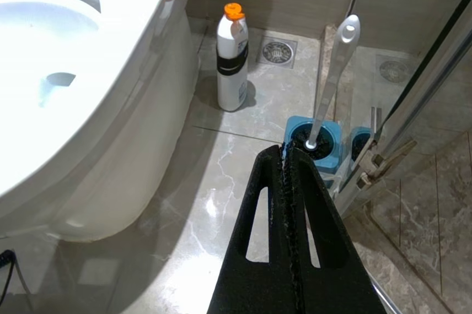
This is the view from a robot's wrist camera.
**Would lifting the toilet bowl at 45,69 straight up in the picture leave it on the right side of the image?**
no

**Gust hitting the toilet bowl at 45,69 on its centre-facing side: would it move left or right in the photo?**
left

